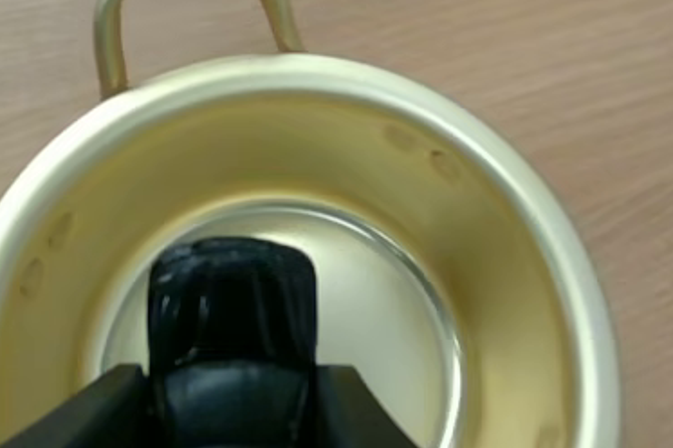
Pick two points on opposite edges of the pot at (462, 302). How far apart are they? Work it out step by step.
Physical span ≈ 15.5 cm
Edge pixels: (3, 197), (591, 267)
Span in the image = √((591 - 3)² + (267 - 197)²) = 592 px
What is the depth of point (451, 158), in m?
0.197
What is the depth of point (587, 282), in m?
0.186
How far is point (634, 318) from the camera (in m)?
0.256
